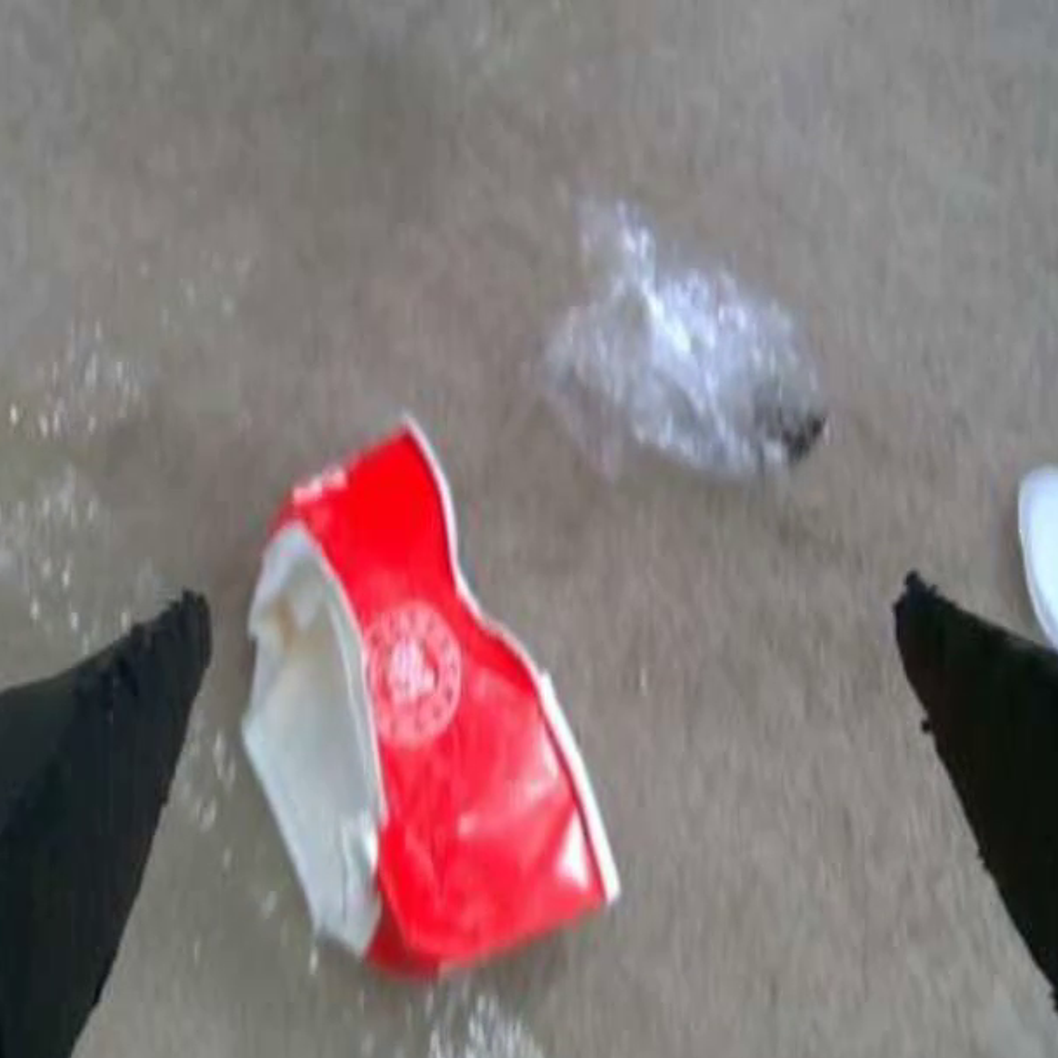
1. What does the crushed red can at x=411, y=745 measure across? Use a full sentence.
The estimated width of the crushed red can at x=411, y=745 is 105 mm.
